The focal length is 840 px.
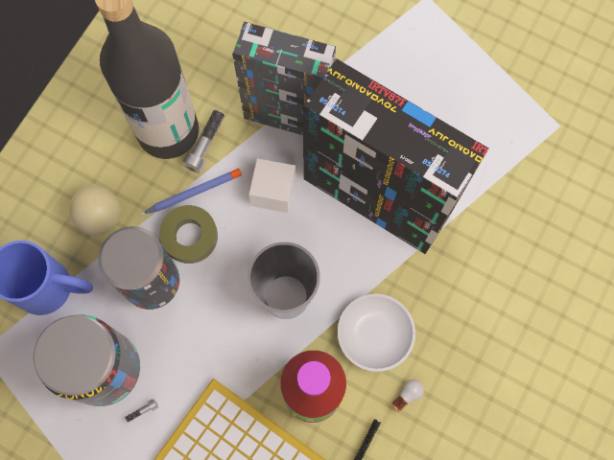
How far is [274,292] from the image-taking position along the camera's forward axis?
0.958 meters

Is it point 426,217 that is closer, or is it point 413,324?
point 426,217

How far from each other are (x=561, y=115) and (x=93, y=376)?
62.2 centimetres

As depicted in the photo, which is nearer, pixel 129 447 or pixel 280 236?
pixel 129 447

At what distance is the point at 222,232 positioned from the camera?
98.1cm

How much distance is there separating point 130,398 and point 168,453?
0.254 feet

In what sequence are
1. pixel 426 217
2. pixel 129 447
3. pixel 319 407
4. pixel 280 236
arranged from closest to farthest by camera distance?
pixel 319 407, pixel 426 217, pixel 129 447, pixel 280 236

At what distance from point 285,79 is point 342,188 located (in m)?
0.142

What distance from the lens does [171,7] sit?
1.060 metres

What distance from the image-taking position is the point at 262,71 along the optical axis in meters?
0.875

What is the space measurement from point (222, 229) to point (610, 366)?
18.34 inches

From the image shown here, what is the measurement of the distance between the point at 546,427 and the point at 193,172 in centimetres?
49.5

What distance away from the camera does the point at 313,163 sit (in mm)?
923

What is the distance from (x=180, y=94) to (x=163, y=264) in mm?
181

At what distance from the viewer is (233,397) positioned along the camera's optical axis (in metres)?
0.917

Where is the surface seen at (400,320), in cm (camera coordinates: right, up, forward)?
(10.5, -10.2, 94.4)

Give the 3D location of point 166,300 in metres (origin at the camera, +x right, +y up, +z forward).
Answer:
(-0.157, -0.079, 0.940)

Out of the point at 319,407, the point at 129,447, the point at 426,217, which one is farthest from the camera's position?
the point at 129,447

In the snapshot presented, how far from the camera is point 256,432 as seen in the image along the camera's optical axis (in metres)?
0.904

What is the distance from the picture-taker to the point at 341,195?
37.96 inches

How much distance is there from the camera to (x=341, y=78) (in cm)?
79.8

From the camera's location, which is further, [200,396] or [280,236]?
[280,236]

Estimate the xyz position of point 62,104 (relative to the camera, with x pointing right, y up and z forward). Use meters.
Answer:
(-0.297, 0.152, 1.024)
